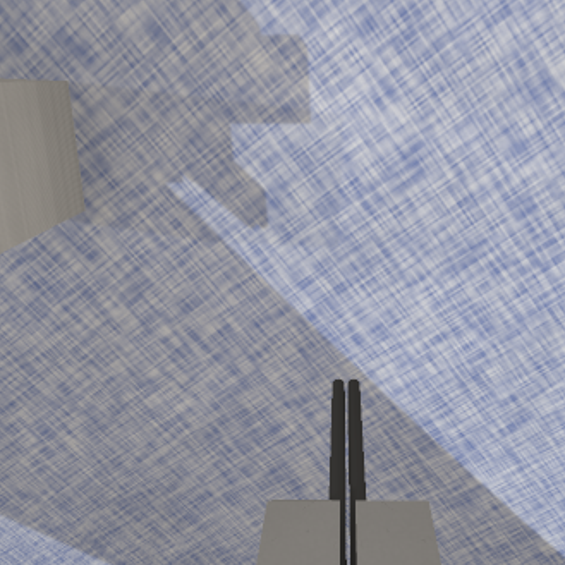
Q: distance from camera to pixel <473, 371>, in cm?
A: 20 centimeters
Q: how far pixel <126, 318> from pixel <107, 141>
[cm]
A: 8 centimeters
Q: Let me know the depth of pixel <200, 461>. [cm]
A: 24 centimeters
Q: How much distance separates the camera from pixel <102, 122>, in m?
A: 0.18 meters
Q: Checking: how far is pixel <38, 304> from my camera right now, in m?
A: 0.22 meters
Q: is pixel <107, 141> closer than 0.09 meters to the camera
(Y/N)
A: N
